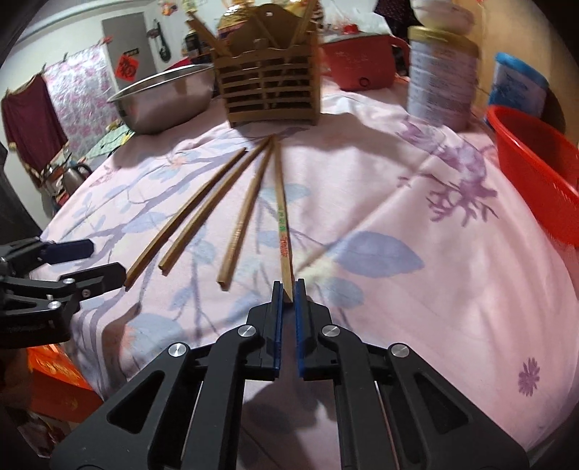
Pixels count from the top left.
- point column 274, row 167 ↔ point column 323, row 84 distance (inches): 15.8
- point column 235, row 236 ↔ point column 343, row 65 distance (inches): 17.1
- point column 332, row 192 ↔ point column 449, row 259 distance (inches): 4.3
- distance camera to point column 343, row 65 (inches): 14.3
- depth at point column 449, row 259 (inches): 5.1
